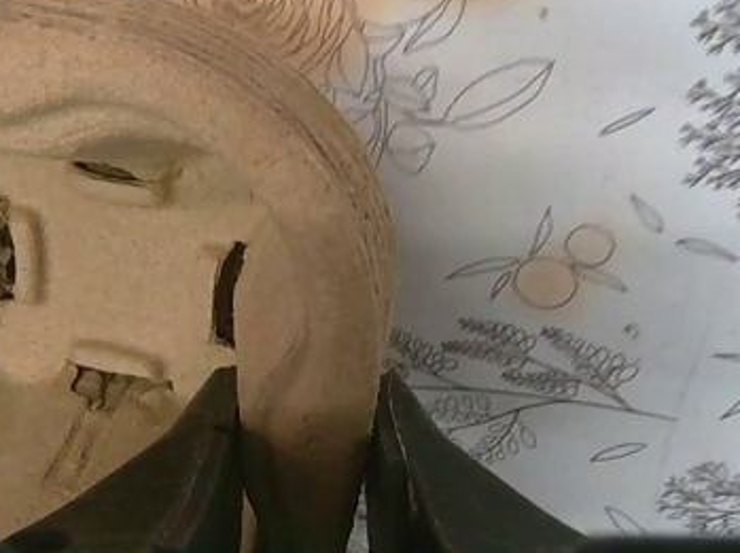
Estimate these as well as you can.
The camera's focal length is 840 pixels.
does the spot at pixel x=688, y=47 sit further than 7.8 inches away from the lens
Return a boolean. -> false
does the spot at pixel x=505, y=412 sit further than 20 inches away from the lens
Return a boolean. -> false
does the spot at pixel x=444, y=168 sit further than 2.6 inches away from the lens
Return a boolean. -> true
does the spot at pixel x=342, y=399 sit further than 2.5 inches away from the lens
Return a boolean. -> true
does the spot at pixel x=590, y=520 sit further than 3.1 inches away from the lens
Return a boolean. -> true
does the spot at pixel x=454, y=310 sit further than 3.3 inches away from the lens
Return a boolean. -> true
